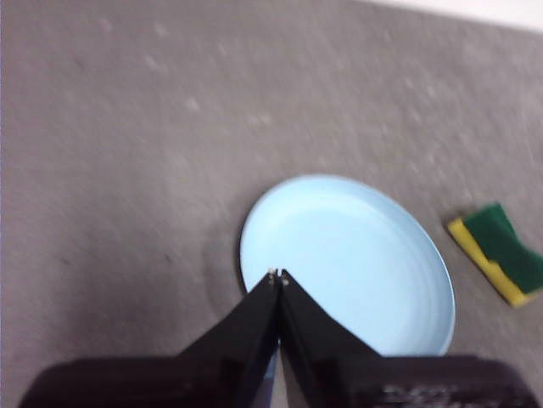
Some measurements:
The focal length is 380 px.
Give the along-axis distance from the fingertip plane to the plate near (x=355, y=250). Estimated 22.2 cm.
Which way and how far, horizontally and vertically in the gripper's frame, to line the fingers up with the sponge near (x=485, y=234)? You'd move 22.7 cm right and 10.6 cm down.
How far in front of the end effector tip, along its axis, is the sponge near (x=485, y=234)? Approximately 27.0 cm.
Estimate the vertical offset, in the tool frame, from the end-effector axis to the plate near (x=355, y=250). Shift 10.2 cm down.
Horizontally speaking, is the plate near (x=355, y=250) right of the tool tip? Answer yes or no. Yes
